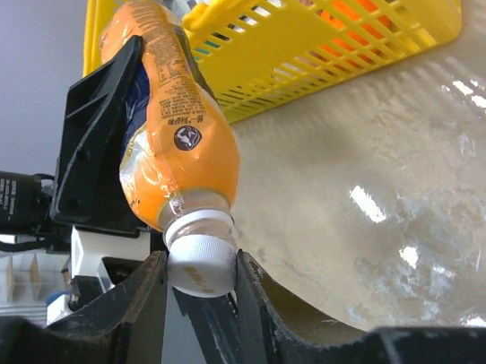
Query: Which should be considered farther from the gripper's fingertips, the orange juice bottle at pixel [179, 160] or the cap at pixel [202, 263]?
Result: the orange juice bottle
Query: In this photo, would you say the cap at pixel [202, 263] is down or up from the yellow basket at pixel [267, 50]?
Result: down
Query: In this photo, is the yellow basket at pixel [267, 50] on the right or the left side of the gripper?
Result: right
Query: to bring the yellow basket at pixel [267, 50] to the orange juice bottle, closer to camera or farther from camera?
Result: closer
